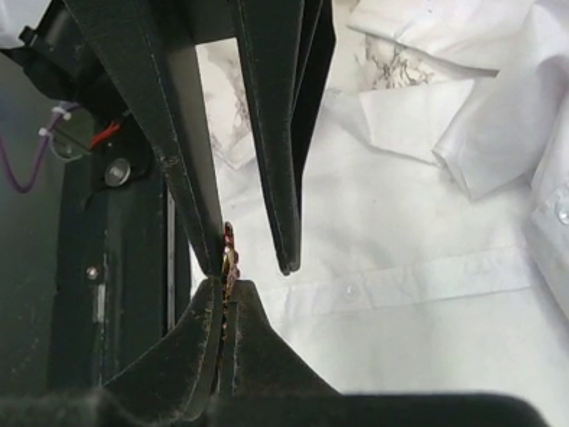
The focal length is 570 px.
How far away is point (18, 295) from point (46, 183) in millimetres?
122

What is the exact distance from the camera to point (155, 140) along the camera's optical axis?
0.132m

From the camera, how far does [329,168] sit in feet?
1.479

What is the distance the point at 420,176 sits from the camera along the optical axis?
0.419 meters

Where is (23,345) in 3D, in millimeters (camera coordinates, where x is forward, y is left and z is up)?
(525, 249, -126)

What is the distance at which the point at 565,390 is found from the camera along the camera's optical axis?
33.4 cm

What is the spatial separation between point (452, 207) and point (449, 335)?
8.9 cm

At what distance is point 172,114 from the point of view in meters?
0.130

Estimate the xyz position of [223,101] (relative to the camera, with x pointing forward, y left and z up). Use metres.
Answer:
(0.534, 0.058, 0.105)

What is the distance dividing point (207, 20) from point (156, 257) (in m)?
0.366

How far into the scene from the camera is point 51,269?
54.6 centimetres

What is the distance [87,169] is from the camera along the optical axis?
57.3 cm

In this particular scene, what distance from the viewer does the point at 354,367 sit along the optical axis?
0.389m

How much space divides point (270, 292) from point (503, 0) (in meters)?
0.286

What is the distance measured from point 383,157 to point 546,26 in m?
0.145

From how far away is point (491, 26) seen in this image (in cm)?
43.6

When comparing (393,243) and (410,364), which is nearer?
(410,364)

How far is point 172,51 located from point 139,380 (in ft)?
0.269

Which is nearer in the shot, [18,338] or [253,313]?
[253,313]

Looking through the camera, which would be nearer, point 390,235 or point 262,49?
point 262,49

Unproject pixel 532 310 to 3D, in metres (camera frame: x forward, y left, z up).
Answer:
(0.356, -0.153, -0.060)

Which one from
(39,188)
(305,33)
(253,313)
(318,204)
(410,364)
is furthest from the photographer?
(39,188)

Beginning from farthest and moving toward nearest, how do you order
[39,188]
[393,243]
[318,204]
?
[39,188]
[318,204]
[393,243]
